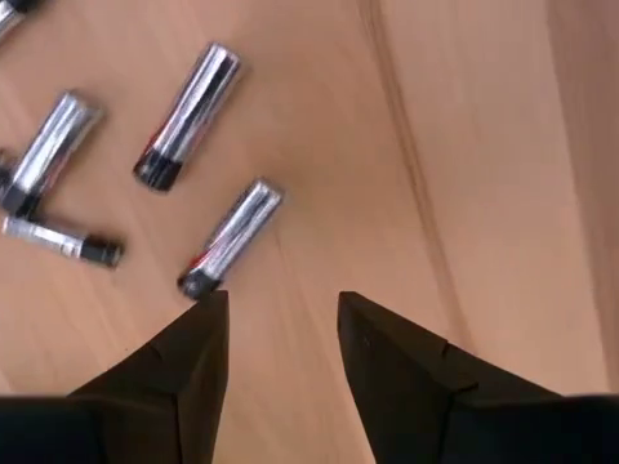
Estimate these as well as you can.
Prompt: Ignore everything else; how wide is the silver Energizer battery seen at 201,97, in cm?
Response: 1.2 centimeters

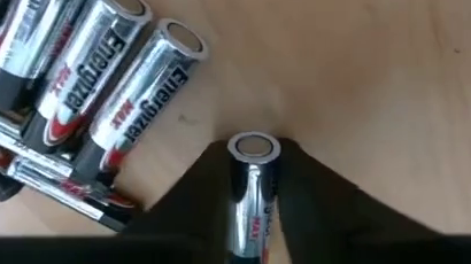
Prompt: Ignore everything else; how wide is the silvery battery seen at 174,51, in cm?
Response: 1.1 centimeters

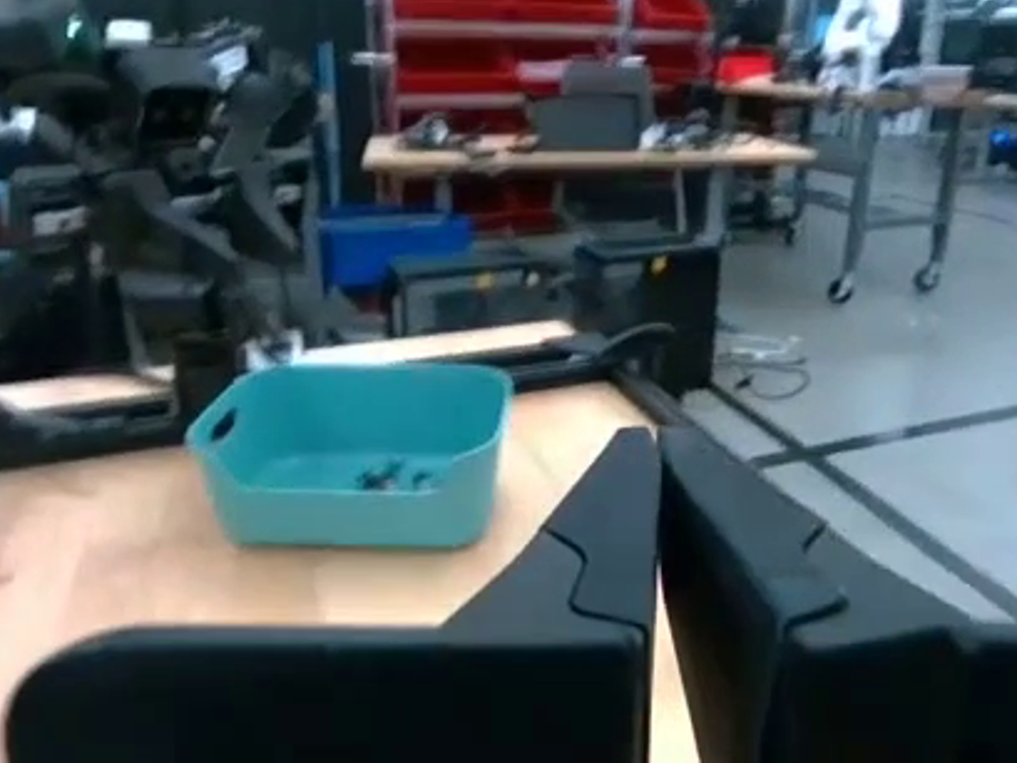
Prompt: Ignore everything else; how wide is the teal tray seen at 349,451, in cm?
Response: 19.0 centimeters

